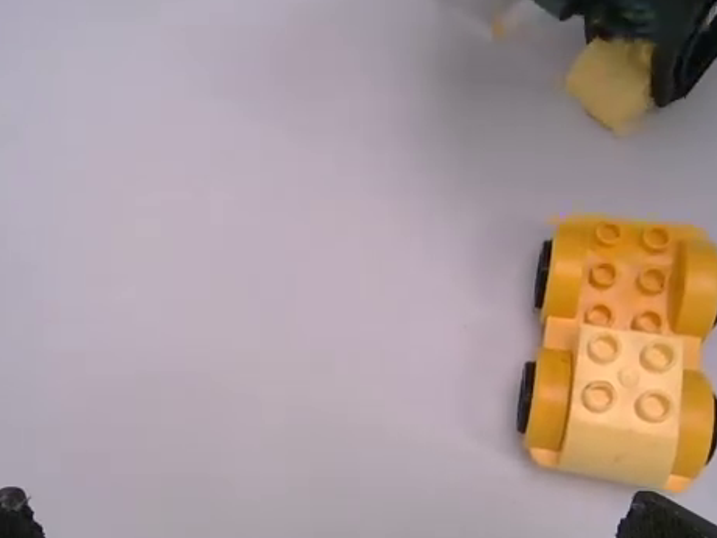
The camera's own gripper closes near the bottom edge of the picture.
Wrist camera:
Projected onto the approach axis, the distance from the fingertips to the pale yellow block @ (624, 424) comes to 8.5 cm.
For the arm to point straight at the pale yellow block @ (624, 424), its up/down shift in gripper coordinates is 4.5 cm down.
